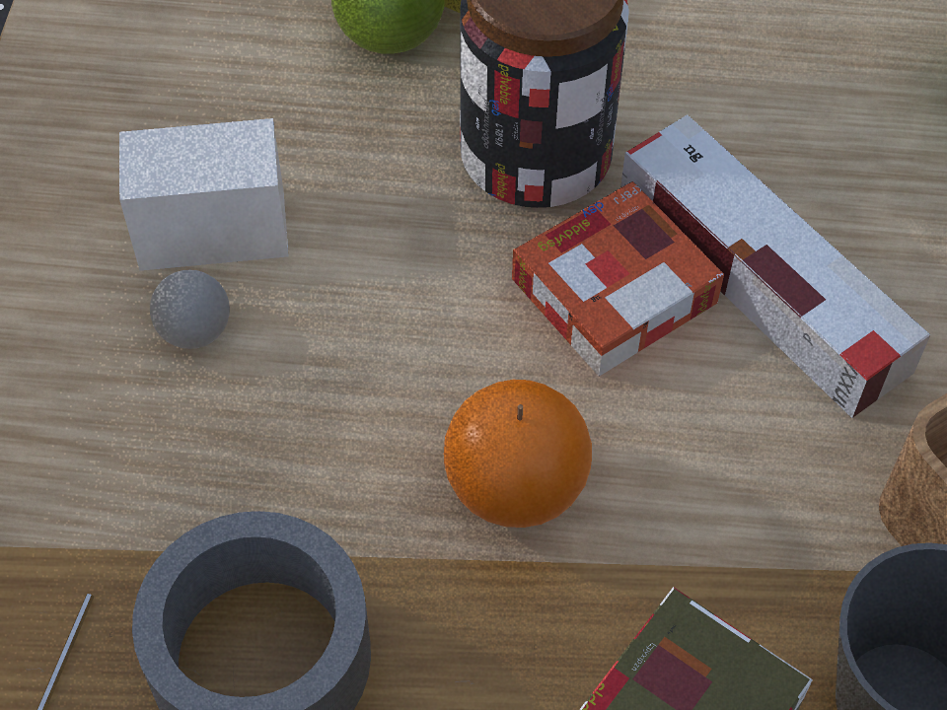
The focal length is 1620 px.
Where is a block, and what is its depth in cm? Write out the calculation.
Pixel: (203, 194)
Endpoints: (120, 202), (283, 187)
Size in pixels = √((283 - 120)² + (202 - 187)²) = 164 px
True size ≈ 8.2 cm
Depth = focal length × true size / size in pixels = 1620 × 8.2 / 164 = 81.0 cm
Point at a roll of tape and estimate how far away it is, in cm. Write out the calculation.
Pixel: (235, 565)
Endpoints: (134, 610), (366, 610)
Size in pixels = 366 - 134 = 232 px
True size ≈ 10.2 cm
Depth = focal length × true size / size in pixels = 1620 × 10.2 / 232 = 71.2 cm
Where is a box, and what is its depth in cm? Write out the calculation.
Pixel: (616, 277)
Endpoints: (547, 318), (683, 234)
Size in pixels = √((683 - 547)² + (318 - 234)²) = 160 px
True size ≈ 8.4 cm
Depth = focal length × true size / size in pixels = 1620 × 8.4 / 160 = 85.0 cm
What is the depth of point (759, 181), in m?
0.862
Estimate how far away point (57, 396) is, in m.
0.831
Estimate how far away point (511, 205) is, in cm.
90.0
